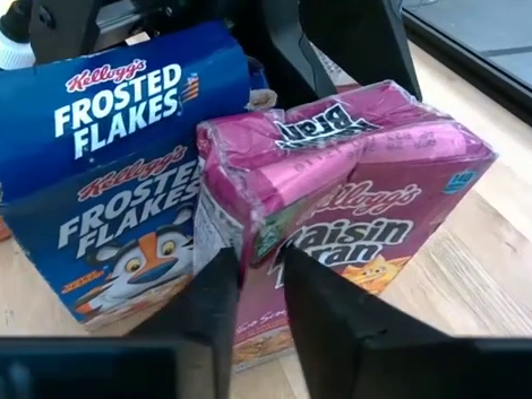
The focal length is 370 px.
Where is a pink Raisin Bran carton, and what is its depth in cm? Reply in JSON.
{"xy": [340, 175], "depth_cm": 9.2}
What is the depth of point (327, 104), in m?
0.105
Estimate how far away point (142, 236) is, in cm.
12.1
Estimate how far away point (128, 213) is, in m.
0.111
